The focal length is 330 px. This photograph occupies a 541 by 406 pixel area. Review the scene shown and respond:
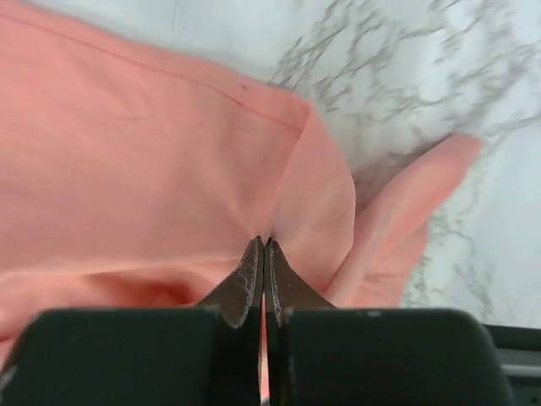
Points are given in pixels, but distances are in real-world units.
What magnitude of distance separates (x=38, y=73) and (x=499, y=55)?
9.38 inches

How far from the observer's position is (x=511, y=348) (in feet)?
0.931

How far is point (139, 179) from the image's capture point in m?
0.169

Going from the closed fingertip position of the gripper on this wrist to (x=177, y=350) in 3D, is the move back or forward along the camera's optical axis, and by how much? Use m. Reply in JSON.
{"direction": "back", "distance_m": 0.118}

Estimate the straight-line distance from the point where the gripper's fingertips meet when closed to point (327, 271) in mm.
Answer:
51

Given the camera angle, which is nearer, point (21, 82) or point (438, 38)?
point (21, 82)

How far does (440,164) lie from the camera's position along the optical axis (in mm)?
185

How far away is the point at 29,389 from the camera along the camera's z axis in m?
0.029

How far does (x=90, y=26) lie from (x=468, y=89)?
19.9 cm

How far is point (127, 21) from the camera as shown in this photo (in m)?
0.150

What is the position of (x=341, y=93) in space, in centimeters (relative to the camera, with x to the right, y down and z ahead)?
(3.9, -5.9, 17.7)

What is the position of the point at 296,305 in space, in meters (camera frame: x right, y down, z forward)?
(0.006, 0.024, 0.078)

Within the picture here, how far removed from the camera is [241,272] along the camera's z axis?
10.4 centimetres

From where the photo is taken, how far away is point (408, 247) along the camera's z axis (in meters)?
0.209

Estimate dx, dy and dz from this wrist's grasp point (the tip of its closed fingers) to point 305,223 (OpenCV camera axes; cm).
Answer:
(2.0, -1.1, 1.8)

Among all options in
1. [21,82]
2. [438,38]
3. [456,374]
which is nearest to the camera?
[456,374]

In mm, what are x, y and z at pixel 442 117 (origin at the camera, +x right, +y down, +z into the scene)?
(101, -50, 191)

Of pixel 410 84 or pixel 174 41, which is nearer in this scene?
pixel 174 41

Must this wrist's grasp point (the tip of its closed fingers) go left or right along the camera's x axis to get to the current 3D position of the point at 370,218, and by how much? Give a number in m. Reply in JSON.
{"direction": "right", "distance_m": 0.059}

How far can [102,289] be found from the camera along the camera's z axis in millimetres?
177

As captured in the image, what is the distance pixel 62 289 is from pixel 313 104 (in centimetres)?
16.7

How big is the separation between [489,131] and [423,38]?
7.2cm

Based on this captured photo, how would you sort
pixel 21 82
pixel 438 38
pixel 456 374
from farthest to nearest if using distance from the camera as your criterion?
1. pixel 438 38
2. pixel 21 82
3. pixel 456 374

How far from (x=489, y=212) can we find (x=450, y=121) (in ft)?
0.241

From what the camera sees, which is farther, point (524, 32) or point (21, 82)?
point (524, 32)

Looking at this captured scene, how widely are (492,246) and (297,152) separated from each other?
167mm

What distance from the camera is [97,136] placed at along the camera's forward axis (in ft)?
0.528
